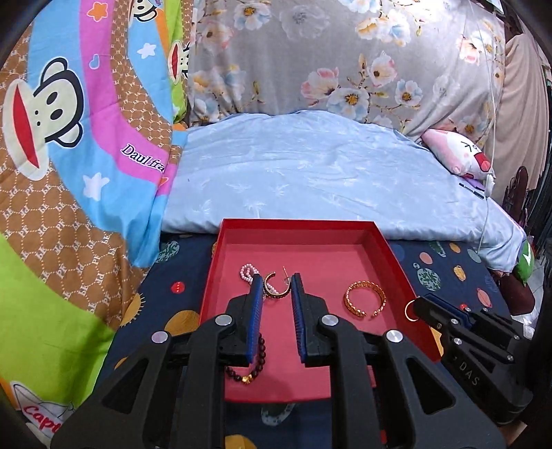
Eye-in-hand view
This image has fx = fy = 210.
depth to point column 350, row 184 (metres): 0.451
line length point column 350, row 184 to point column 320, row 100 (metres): 0.683
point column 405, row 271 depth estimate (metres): 0.298
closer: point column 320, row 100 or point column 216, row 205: point column 216, row 205
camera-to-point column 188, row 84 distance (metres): 0.686
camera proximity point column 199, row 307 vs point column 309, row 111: point column 199, row 307
